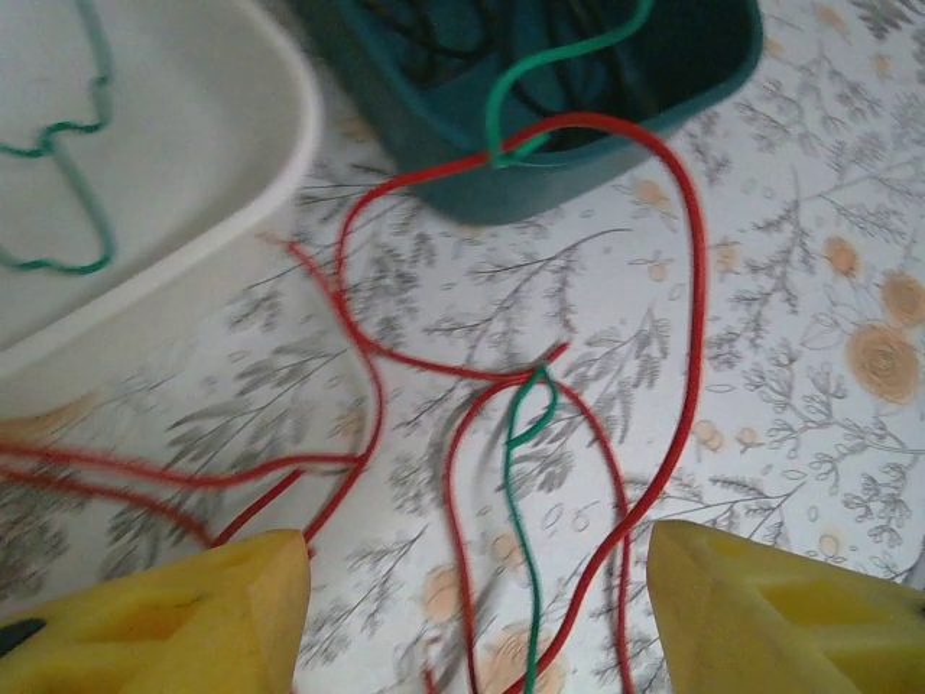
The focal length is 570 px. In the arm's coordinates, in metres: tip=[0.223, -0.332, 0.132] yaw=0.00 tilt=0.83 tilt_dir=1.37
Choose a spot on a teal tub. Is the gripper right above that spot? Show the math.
Teal tub: at (434, 159)
Where the gripper would land: (410, 556)
Error right in the image ≈ 0.001 m
Error up in the image ≈ 0.130 m
Image right, in the arm's axes = (cos(yaw), sin(yaw)) = (cos(0.00), sin(0.00)) = (1.000, 0.000)
Image up, in the arm's axes = (-sin(yaw), cos(yaw)) = (0.000, 1.000)
Move = error right × image right + error up × image up = 0.001 × (1.000, 0.000) + 0.130 × (0.000, 1.000) = (0.001, 0.130) m
Target = tip + move = (0.223, -0.332) + (0.001, 0.130) = (0.224, -0.202) m
Distance to move = √(0.001² + 0.130²) = 0.130 m
Lined up (within 0.02 m)? 0.130 ≥ 0.02, so no
